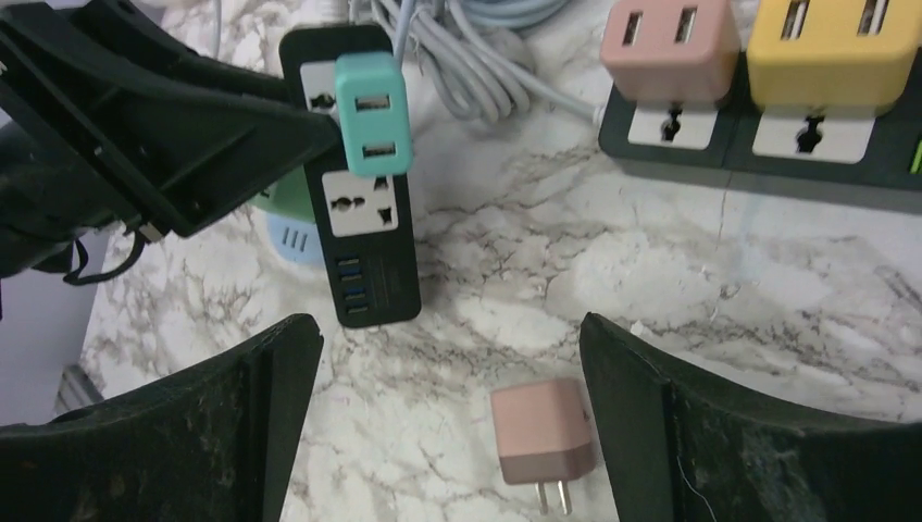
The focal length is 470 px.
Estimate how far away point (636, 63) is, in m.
0.17
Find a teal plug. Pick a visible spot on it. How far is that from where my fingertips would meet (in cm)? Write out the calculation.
Where the fingertips would meet: pixel (447, 323), depth ~ 14.9 cm
Teal plug: pixel (373, 103), depth ~ 17.6 cm
Forward = object depth - fingertip depth = 17.6 - 14.9 = 2.7 cm
Right of the fingertips ~ -2.9 cm
Down from the fingertips ~ -7.9 cm
Straight-line distance = sqrt(forward**2 + right**2 + down**2) = sqrt(2.7**2 + (-2.9)**2 + (-7.9)**2) = 8.8 cm
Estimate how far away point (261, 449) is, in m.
0.11
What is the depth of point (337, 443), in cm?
33.8
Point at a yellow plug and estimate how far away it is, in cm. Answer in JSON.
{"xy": [834, 48], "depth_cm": 13.2}
